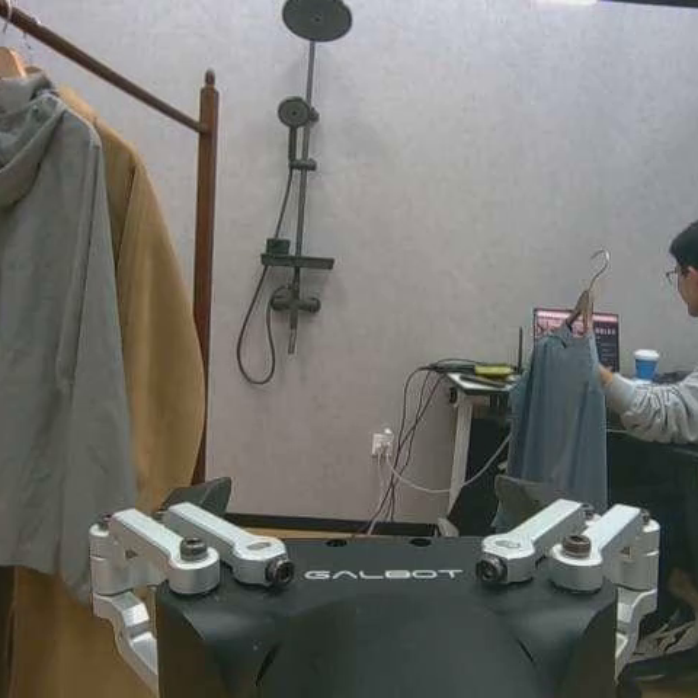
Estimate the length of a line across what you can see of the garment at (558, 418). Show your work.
Real size ≈ 20.4 cm
Edge pixels: (514, 418), (604, 418)
Apparent size = 604 − 514 = 90 px
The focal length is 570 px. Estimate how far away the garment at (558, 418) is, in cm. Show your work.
Distance = focal length × real size ÷ apparent size = 570 × 20.4 ÷ 90 = 129.2 cm
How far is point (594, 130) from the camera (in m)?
2.231
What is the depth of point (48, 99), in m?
0.792
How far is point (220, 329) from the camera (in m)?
2.293
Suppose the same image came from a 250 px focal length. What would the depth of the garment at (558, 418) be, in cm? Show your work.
Distance = focal length × real size ÷ apparent size = 250 × 20.4 ÷ 90 = 56.7 cm
